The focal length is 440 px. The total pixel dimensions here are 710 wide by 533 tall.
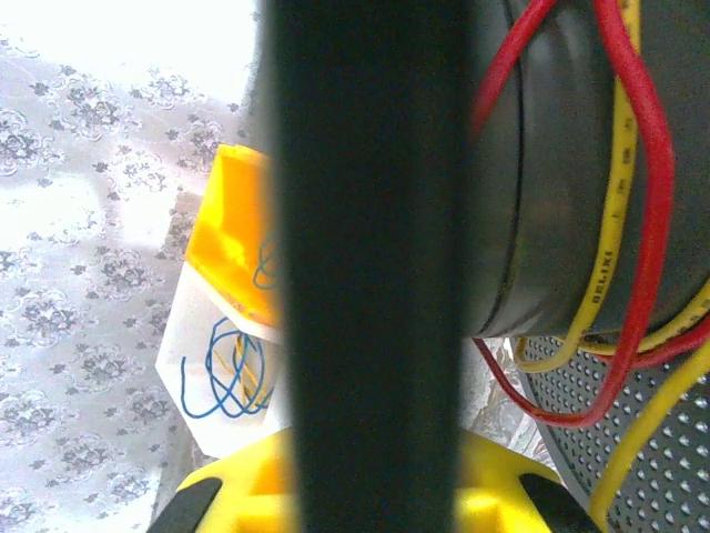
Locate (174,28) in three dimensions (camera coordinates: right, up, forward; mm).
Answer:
(-210, 270, 488)

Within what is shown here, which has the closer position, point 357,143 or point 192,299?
point 357,143

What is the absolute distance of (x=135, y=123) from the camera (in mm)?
484

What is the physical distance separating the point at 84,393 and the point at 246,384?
8.92 inches

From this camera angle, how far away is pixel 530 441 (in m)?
0.25

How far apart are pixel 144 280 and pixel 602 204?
1.817ft

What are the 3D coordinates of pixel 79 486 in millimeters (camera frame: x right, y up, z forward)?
(-348, -272, 533)

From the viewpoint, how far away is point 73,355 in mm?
496

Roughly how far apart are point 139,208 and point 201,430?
0.910 ft

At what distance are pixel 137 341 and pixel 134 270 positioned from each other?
9.1cm

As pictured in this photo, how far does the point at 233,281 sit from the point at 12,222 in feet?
0.81

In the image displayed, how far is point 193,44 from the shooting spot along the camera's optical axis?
0.51m

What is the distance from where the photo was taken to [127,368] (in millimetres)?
539

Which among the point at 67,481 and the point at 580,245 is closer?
the point at 580,245

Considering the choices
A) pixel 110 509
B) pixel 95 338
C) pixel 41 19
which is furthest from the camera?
pixel 110 509

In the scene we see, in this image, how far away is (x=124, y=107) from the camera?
474 millimetres

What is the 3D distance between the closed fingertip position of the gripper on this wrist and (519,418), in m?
0.19

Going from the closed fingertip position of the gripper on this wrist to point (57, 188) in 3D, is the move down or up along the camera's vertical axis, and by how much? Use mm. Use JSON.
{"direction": "up", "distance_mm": 118}

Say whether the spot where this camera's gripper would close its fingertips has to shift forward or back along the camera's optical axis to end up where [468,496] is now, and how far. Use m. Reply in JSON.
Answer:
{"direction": "back", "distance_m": 0.033}

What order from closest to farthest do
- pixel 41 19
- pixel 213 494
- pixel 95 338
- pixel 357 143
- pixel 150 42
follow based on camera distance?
pixel 357 143
pixel 213 494
pixel 41 19
pixel 150 42
pixel 95 338

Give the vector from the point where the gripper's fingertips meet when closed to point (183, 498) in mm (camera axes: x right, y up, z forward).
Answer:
(-26, 3, -33)

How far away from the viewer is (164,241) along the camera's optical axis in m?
0.53

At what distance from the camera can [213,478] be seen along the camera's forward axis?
0.06 metres

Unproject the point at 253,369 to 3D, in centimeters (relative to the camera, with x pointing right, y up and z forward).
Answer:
(-11.0, -10.5, 44.6)

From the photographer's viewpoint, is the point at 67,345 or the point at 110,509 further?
the point at 110,509

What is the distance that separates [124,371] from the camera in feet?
1.76

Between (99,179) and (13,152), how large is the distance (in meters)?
0.08
